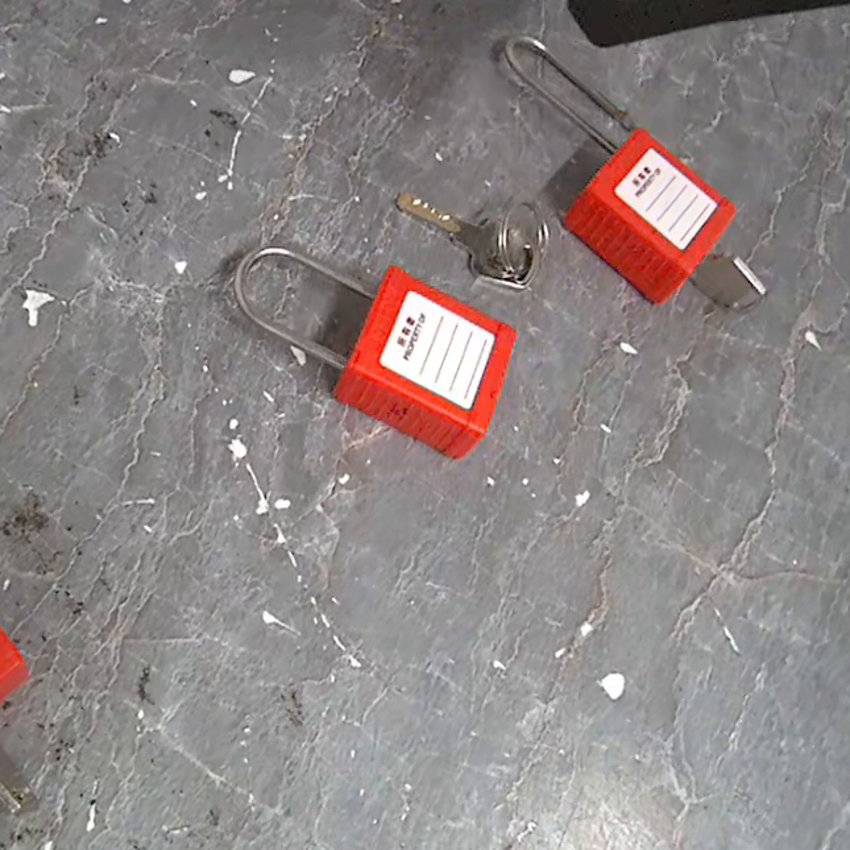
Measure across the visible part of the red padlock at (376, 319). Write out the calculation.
Real size ≈ 4.2 cm
Edge pixels: (337, 398), (401, 271)
Size in pixels = √((401 - 337)² + (398 - 271)²) = 142 px
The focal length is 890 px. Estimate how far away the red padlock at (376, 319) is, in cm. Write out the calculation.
Depth = focal length · real size / size in pixels = 890 · 4.2 / 142 = 26.3 cm
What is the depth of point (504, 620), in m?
0.265
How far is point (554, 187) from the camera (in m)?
0.326
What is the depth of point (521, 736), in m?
0.254
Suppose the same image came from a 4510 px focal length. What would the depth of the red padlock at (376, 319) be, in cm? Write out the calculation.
Depth = focal length · real size / size in pixels = 4510 · 4.2 / 142 = 133.4 cm
